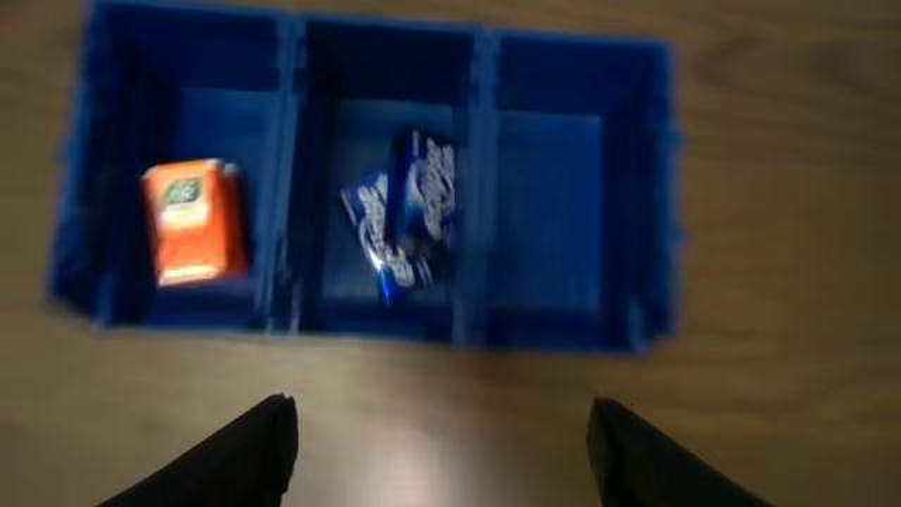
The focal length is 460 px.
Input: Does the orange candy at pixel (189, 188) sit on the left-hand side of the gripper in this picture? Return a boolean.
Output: True
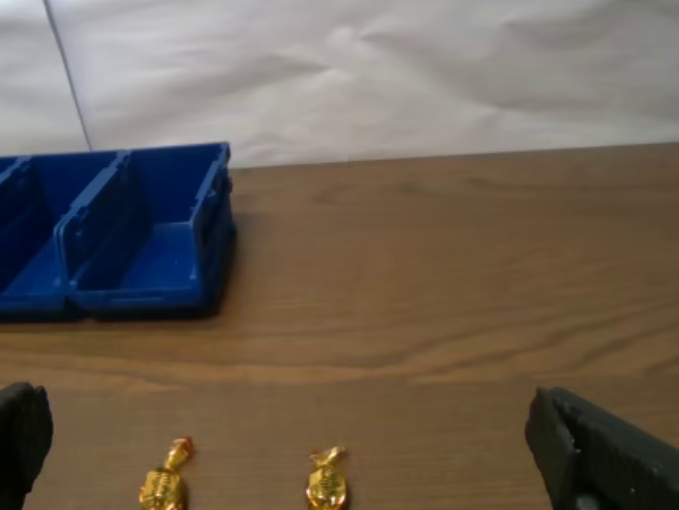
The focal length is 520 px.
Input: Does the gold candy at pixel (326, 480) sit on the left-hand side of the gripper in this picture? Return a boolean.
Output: False
